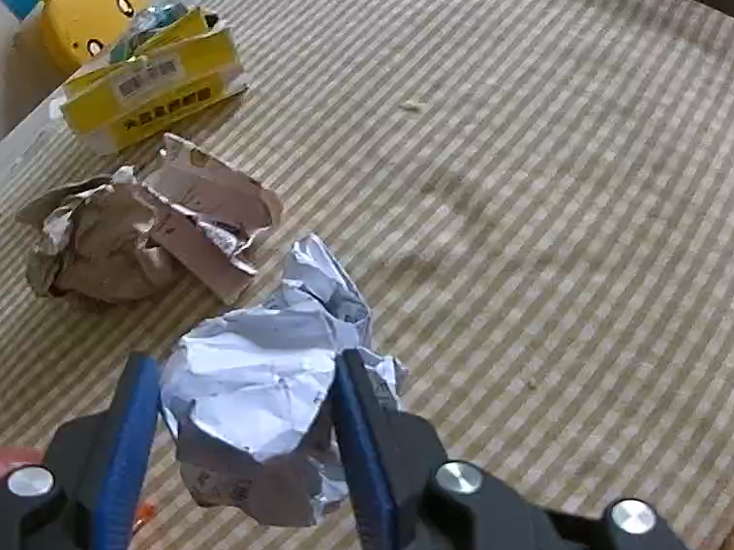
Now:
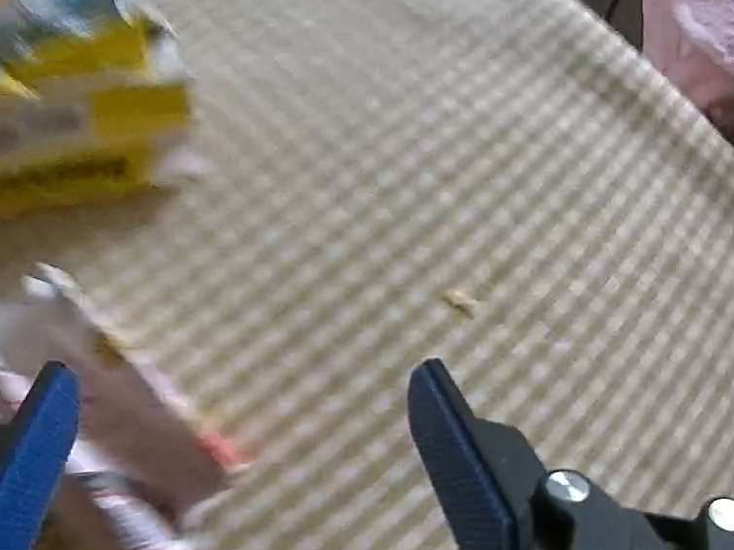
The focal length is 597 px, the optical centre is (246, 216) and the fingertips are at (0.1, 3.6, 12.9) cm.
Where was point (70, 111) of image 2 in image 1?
[169, 62]
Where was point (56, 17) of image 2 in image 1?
[154, 27]
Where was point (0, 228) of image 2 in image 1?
[142, 144]
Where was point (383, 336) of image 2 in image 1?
[365, 135]
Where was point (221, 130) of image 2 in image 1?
[261, 65]
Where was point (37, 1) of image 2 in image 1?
[141, 23]
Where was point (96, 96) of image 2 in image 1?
[182, 47]
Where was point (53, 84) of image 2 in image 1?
[157, 52]
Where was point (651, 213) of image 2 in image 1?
[548, 27]
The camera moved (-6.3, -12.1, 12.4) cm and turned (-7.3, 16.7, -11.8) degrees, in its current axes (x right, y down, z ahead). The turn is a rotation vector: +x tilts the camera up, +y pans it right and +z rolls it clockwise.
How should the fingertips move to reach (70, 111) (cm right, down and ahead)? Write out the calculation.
In image 1: (169, 62)
Lens distortion: small
Without the rotation = (169, 62) rotated by (7.3, -16.7, 11.8) degrees = (20, -72)
Disparity in y = -72 - 111 = -183 px
Pixels from centre = -72 - 216 = -288 px
Depth = (focal length * move down - pixels from centre * move ahead) / disparity = (597 * (-12.1) - (-288) * 12.4) / (-183) = (-7223.7 - (-3571.2)) / (-183) = -3652.5 / (-183) = 20.0 cm
Right of the camera: about -6.1 cm
Down from the camera: about -3.6 cm
From the fingertips = (right, down, depth) - fingertips = (-6.1, -3.6, 20.0) - (0.1, 3.6, 12.9) = (-6.2, -7.2, 7.1) cm
Between the fingers? no
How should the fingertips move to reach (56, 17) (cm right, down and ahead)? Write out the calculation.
In image 1: (154, 27)
Lens distortion: large, but it mostly cancels out here
Without the rotation = (154, 27) rotated by (7.3, -16.7, 11.8) degrees = (9, -118)
Disparity in y = -118 - 17 = -135 px
Pixels from centre = -118 - 216 = -334 px
Depth = (focal length * move down - pixels from centre * move ahead) / disparity = (597 * (-12.1) - (-334) * 12.4) / (-135) = (-7223.7 - (-4141.6)) / (-135) = -3082.1 / (-135) = 22.8 cm
Right of the camera: about -7.8 cm
Down from the camera: about -8.2 cm
From the fingertips = (right, down, depth) - fingertips = (-7.8, -8.2, 22.8) - (0.1, 3.6, 12.9) = (-7.9, -11.8, 9.9) cm
Between the fingers? no
